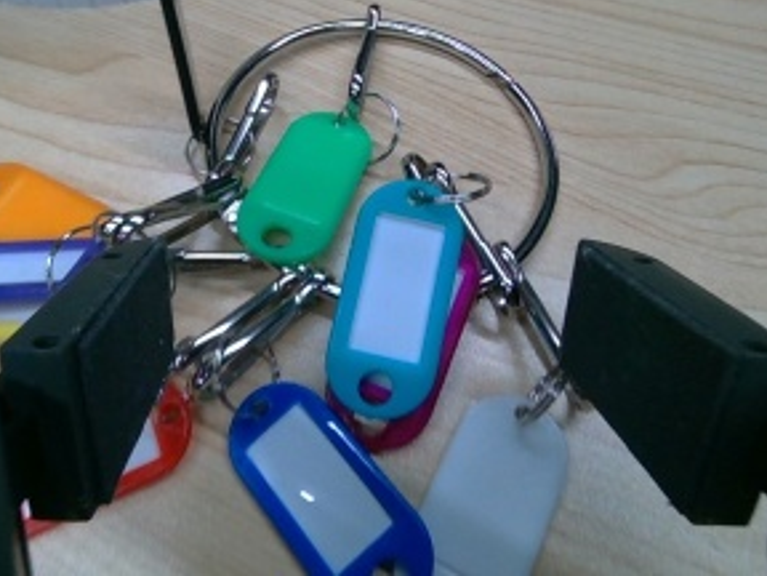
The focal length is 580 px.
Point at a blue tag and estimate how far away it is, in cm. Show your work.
Position in the image: (352, 529)
Endpoints: (282, 531), (370, 458)
Size in pixels = √((370 − 282)² + (531 − 458)²) = 114 px
True size ≈ 2.1 cm
Depth = focal length × true size / size in pixels = 580 × 2.1 / 114 = 10.7 cm
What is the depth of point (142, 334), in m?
0.082
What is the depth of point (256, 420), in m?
0.115
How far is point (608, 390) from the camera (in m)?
0.083
